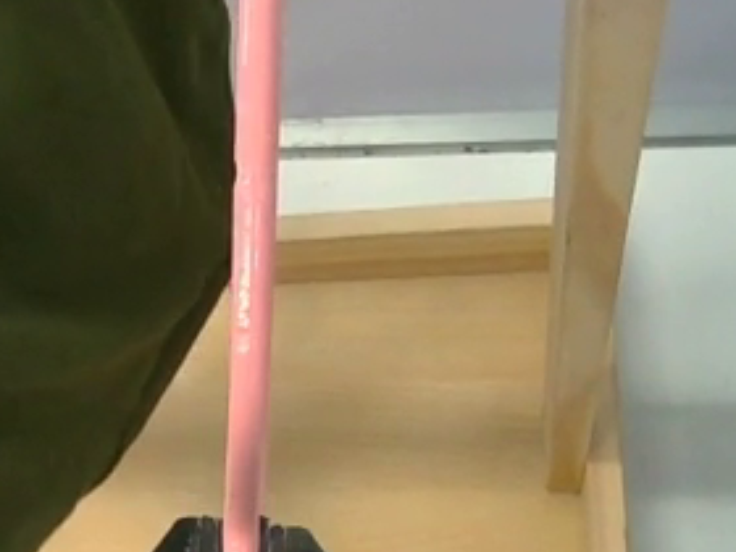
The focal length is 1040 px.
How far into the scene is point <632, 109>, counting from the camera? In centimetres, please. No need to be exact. I'd say 25 cm.
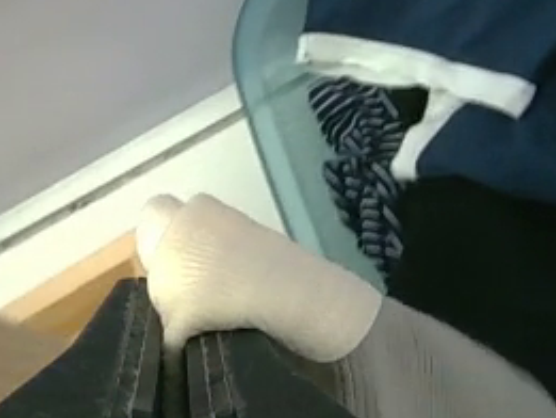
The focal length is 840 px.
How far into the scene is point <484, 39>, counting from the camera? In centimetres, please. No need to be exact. I'd say 44 cm.
